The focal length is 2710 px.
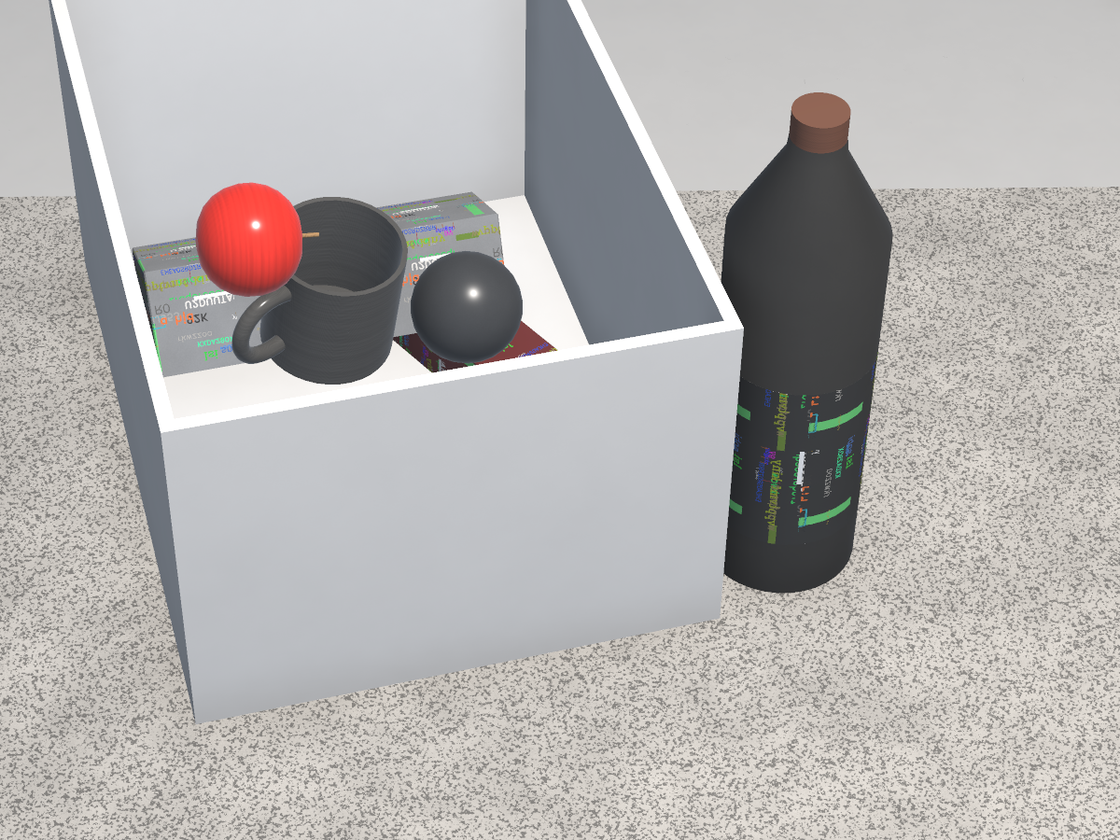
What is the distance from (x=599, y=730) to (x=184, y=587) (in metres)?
0.243

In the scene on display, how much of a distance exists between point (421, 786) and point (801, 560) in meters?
0.255

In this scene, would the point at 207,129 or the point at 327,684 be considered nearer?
the point at 327,684

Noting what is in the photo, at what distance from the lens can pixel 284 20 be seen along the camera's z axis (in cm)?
165.5

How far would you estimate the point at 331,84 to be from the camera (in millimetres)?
1697

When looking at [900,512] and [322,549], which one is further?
[900,512]

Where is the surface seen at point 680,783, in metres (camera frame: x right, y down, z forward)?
(0.065, 0.195, 1.449)

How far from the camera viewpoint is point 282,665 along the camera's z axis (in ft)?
4.788

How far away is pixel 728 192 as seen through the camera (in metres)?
1.814

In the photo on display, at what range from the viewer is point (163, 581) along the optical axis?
152.6 centimetres

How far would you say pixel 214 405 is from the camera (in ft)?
5.415

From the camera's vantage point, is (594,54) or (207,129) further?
(207,129)

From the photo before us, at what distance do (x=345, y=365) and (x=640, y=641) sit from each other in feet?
0.774

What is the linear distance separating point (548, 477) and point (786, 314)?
15.1cm

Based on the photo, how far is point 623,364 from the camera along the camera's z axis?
54.18 inches

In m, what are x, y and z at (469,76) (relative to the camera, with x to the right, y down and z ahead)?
(-0.057, -0.219, 1.723)

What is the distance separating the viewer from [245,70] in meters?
1.672

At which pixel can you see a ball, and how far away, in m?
[467,307], 1.576 m
